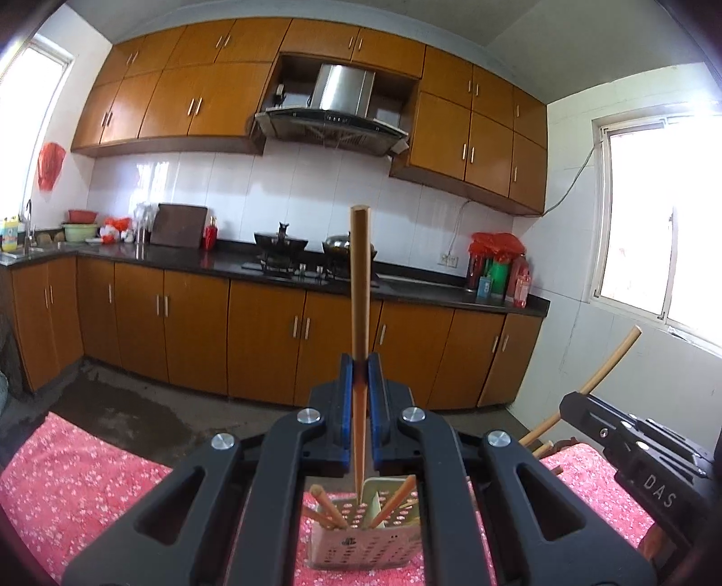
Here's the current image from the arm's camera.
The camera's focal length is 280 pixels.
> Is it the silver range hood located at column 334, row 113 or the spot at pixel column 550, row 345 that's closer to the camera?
silver range hood located at column 334, row 113
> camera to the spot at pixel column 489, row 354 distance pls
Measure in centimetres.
159.2
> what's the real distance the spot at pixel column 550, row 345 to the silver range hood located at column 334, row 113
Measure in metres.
1.954
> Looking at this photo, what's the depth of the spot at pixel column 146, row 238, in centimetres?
153.6
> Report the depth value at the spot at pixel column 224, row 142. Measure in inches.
53.5
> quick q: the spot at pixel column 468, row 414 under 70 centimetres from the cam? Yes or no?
No.
